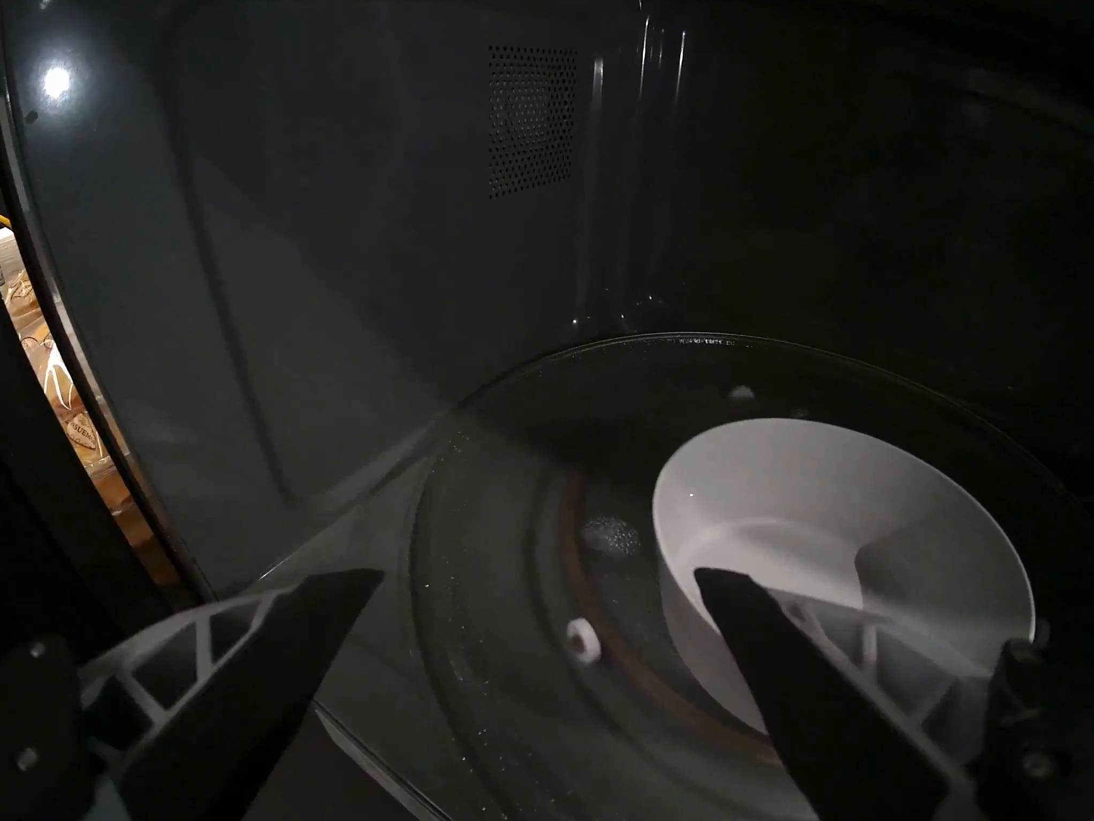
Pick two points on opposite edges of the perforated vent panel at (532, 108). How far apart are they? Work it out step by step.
True span ≈ 6.4 cm
Edges: (532, 47), (532, 188)
Span in the image = 188 - 47 = 141 px
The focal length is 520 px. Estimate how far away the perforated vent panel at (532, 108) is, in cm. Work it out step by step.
Distance from the camera = focal length · true span / span in the image = 520 · 6.4 / 141 = 23.6 cm
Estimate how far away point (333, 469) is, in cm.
21.8
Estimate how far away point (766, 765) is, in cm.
14.3
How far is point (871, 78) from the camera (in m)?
0.24
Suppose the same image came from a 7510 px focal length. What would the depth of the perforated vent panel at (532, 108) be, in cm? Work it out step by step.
Distance from the camera = focal length · true span / span in the image = 7510 · 6.4 / 141 = 340.9 cm
